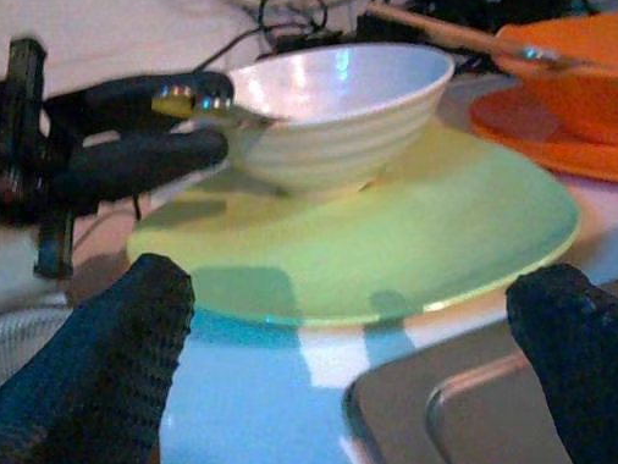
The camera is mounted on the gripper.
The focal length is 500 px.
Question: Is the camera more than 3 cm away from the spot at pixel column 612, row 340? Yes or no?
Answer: Yes.

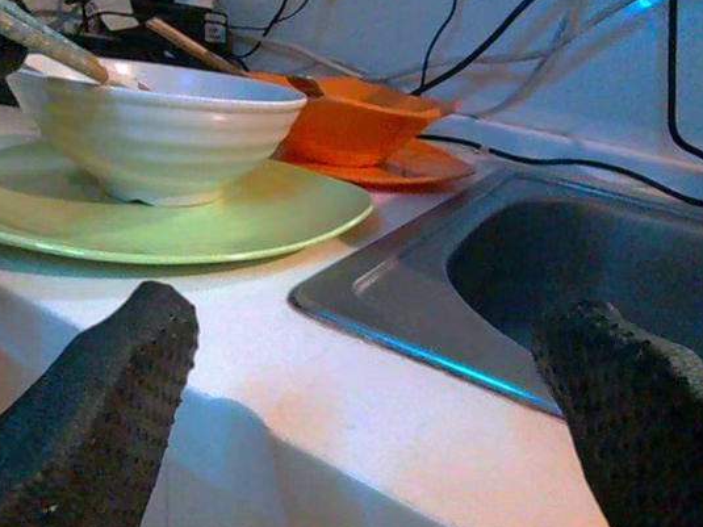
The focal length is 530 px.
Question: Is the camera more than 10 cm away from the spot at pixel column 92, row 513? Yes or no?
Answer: No.

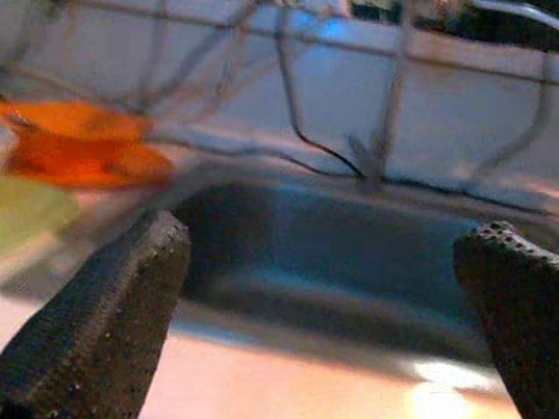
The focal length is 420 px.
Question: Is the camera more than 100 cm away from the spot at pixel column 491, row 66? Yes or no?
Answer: No.

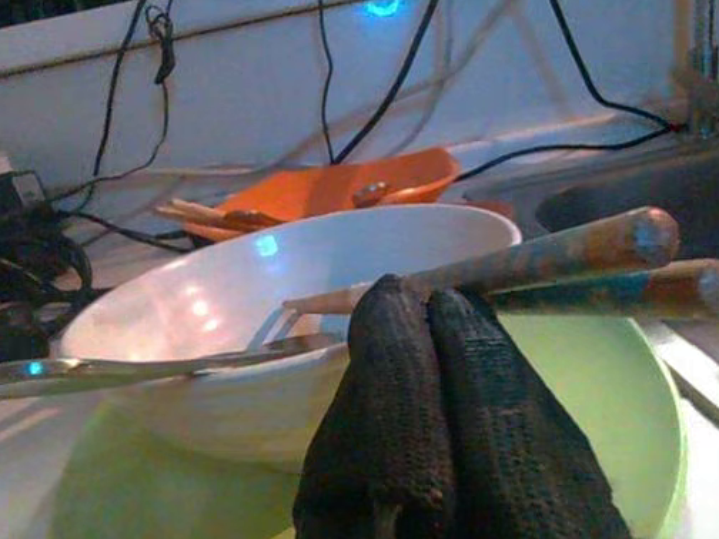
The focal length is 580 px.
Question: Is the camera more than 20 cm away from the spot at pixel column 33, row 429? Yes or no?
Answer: Yes.

